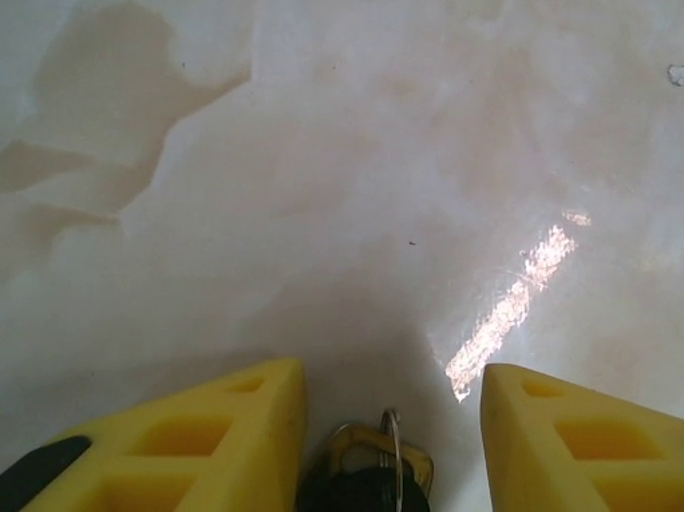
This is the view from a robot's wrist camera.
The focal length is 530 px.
The gripper needs to line up with the keys @ (368,489); what side-to-side move does that take in mm? Tell me briefly.
=> From here, 4 mm left.
wrist view, how much up or down to line the jaws with the keys @ (368,489) in mm? Tell me briefly.
=> Around 15 mm down, I think.
